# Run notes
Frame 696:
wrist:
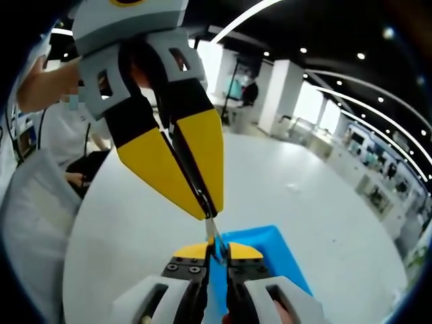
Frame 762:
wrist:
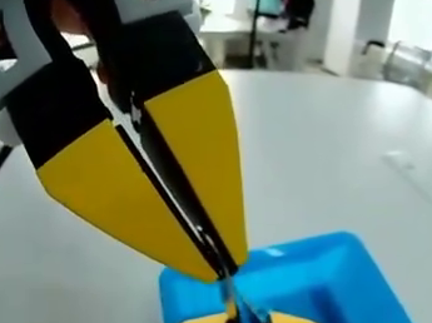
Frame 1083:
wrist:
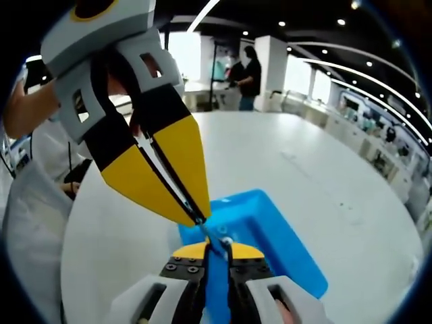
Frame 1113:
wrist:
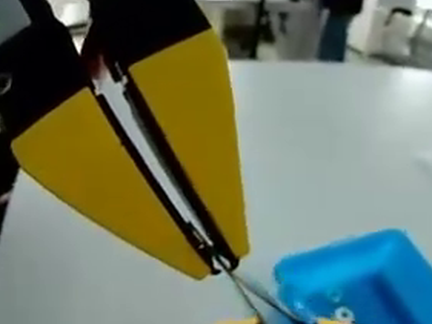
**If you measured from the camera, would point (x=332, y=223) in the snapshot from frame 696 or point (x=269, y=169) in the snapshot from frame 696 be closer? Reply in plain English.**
It looks like point (x=332, y=223) in the snapshot from frame 696 is nearer.

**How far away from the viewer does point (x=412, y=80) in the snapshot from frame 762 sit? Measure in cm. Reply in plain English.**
Estimated at 198.9 centimeters.

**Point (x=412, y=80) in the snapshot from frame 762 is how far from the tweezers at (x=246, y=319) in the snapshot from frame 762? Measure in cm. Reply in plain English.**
Best guess: 280.0 centimeters.

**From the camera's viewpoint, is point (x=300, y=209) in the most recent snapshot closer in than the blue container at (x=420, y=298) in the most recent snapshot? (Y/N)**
N

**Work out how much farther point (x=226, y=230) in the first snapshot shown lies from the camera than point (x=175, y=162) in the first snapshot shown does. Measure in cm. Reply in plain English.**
by 19.7 centimeters

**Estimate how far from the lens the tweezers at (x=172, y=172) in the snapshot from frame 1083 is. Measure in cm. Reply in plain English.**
Around 7.0 centimeters.

